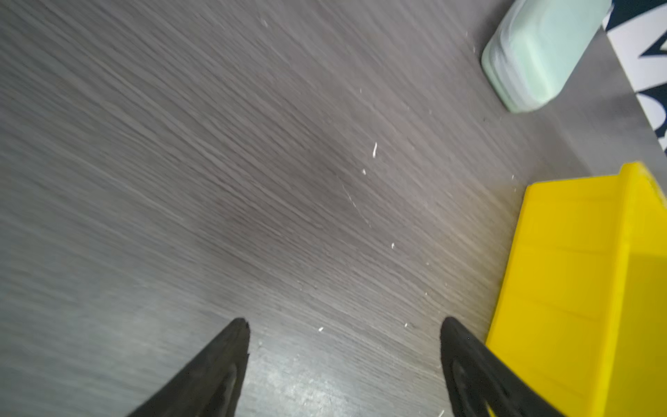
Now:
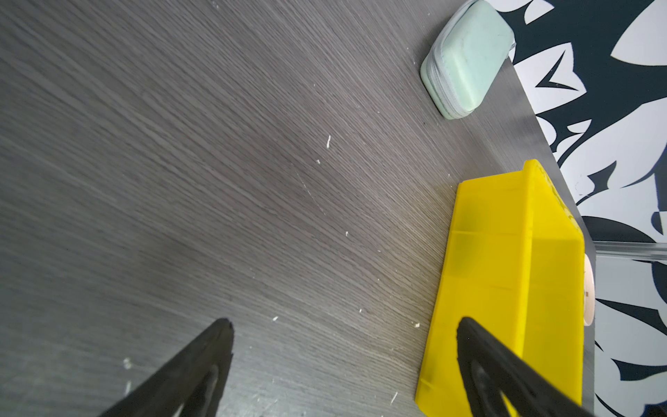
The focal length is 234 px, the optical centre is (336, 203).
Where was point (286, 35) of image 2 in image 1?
[332, 42]
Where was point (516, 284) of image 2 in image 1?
[598, 315]
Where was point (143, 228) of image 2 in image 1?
[205, 244]
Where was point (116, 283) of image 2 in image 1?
[186, 293]
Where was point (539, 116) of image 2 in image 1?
[640, 93]
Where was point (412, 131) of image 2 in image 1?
[470, 130]
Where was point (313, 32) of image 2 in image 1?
[360, 33]
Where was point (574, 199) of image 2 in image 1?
out of view
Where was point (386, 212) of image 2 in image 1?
[436, 222]
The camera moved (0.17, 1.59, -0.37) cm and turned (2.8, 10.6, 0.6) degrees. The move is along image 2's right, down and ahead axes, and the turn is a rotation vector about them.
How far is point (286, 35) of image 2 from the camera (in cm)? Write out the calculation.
Match in image 1: (332, 42)
Lens distortion: small, but non-square pixels can throw off triangulation
Estimated depth ≈ 16.4 cm
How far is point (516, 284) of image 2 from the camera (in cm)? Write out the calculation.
Match in image 1: (598, 315)
Lens distortion: small, but non-square pixels can throw off triangulation
Estimated depth ≈ 18.1 cm
